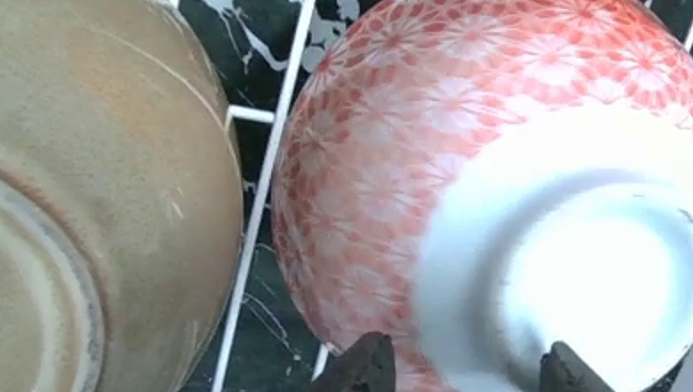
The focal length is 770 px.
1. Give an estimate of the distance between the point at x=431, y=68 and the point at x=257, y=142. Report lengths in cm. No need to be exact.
9 centimetres
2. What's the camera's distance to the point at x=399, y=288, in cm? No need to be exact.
That's 15 centimetres.
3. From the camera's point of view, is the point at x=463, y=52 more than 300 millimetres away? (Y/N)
N.
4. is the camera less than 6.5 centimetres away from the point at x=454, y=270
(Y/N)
N.
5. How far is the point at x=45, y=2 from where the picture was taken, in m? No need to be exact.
The point at x=45, y=2 sits about 0.12 metres away.
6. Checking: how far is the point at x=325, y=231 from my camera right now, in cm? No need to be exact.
Maybe 16 centimetres.
